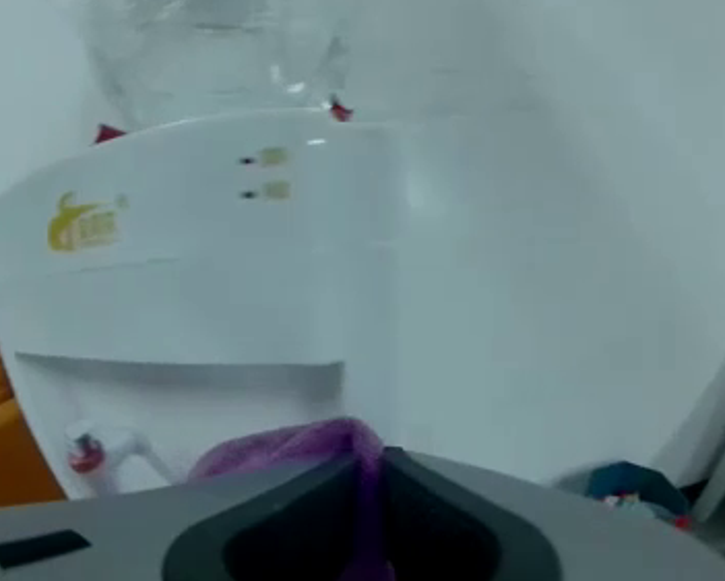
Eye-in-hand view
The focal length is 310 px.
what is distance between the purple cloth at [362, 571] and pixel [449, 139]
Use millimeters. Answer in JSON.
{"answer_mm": 494}
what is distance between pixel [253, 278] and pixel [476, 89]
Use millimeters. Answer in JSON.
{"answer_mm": 471}
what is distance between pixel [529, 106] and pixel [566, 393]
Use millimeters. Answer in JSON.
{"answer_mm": 473}
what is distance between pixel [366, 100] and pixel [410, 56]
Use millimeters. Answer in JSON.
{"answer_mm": 98}
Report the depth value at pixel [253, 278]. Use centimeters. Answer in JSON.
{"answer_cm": 12.1}
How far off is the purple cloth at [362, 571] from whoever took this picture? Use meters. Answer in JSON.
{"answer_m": 0.096}
